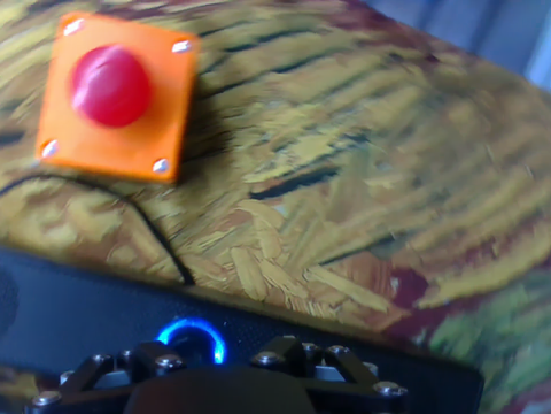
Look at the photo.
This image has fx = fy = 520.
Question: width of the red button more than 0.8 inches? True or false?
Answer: True.

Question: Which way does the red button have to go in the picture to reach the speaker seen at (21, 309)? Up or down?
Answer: Down.

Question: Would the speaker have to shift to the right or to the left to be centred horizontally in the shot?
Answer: Right.

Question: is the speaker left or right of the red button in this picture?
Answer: Left.

